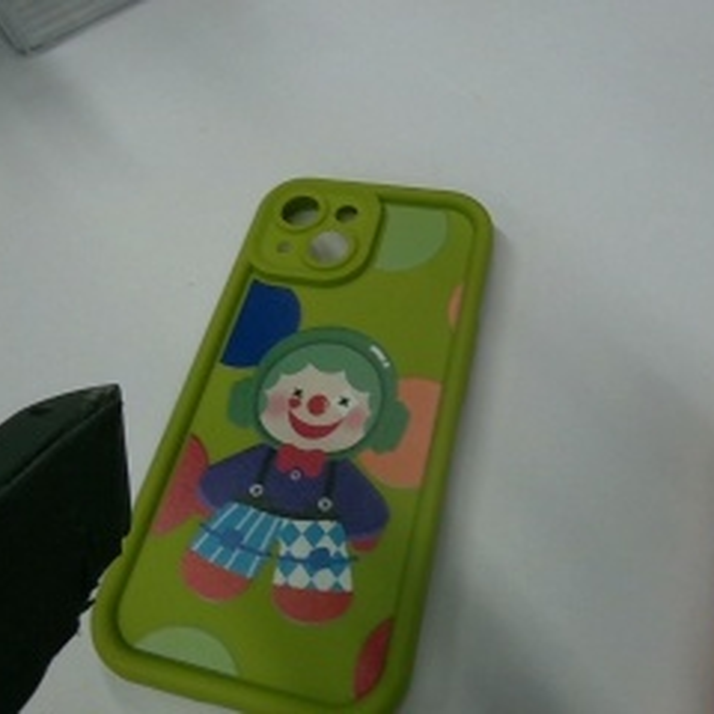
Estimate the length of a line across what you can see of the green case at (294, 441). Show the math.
Real size ≈ 7.4 cm
Endpoints: (174, 418), (449, 471)
Apparent size = √((449 − 174)² + (471 − 418)²) = 280 px
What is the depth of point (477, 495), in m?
0.164
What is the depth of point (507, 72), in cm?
24.0
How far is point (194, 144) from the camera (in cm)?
24.3
